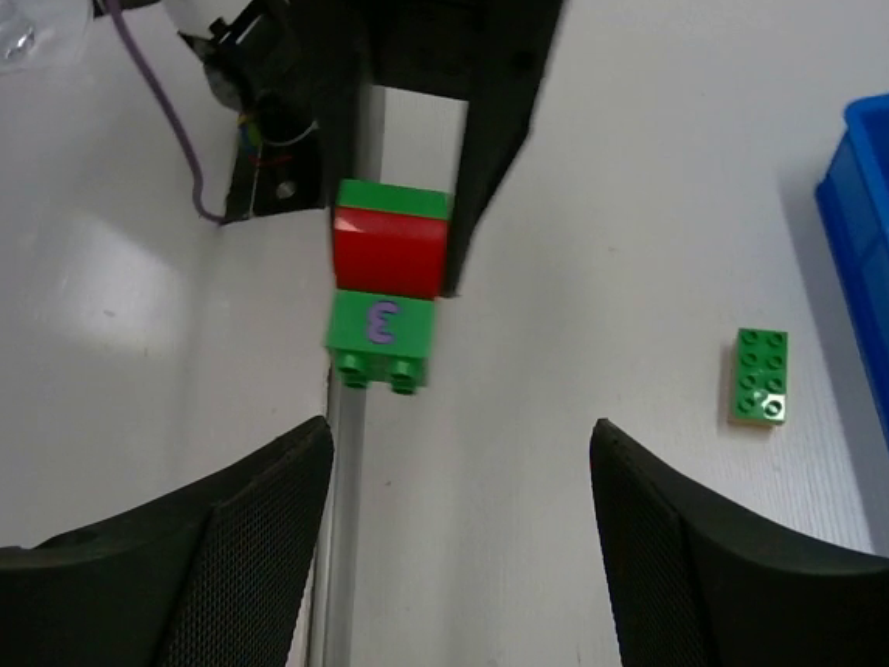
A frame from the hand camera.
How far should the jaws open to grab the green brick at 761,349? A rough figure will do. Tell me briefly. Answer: Best guess: 0.03 meters.
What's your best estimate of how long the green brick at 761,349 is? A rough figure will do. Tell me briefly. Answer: around 0.07 meters
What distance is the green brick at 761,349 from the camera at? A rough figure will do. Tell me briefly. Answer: About 0.41 meters.
